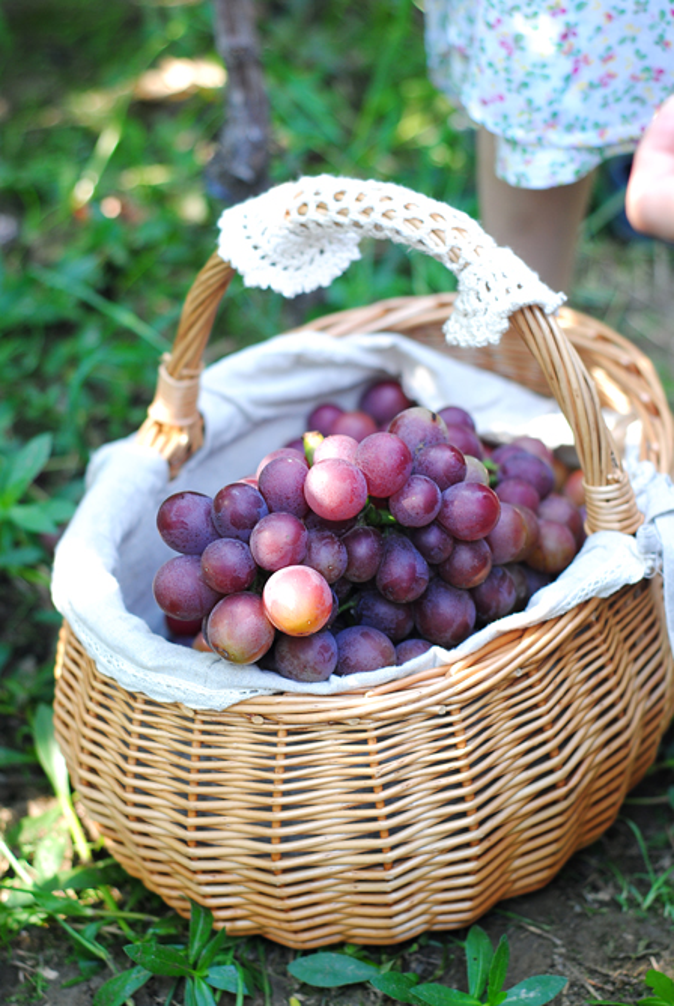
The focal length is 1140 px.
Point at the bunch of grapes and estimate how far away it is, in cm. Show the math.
Pixel: (367, 540)
Edges: (154, 591), (578, 489)
Size in the image = sqrt((578 - 154)^2 + (591 - 489)^2) = 436 px
Physical size: about 16.5 cm
Distance from the camera = focal length * physical size / size in the image = 1140 * 16.5 / 436 = 43.1 cm
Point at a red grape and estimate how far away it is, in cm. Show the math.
Pixel: (297, 600)
Edges: (274, 573), (321, 627)
Size in the image = sqrt((321 - 274)^2 + (627 - 573)^2) = 72 px
Physical size: about 2.5 cm
Distance from the camera = focal length * physical size / size in the image = 1140 * 2.5 / 72 = 39.6 cm
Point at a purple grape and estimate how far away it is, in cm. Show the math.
Pixel: (402, 570)
Edges: (396, 533), (405, 603)
Size in the image = sqrt((405 - 396)^2 + (603 - 533)^2) = 71 px
Physical size: about 2.7 cm
Distance from the camera = focal length * physical size / size in the image = 1140 * 2.7 / 71 = 43.4 cm
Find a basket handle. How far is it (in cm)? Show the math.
Pixel: (446, 247)
Edges: (197, 278), (595, 387)
Size in the image = sqrt((595 - 197)^2 + (387 - 278)^2) = 413 px
Physical size: about 15.7 cm
Distance from the camera = focal length * physical size / size in the image = 1140 * 15.7 / 413 = 43.3 cm
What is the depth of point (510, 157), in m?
0.531
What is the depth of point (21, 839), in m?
0.486
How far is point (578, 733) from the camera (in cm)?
43.3
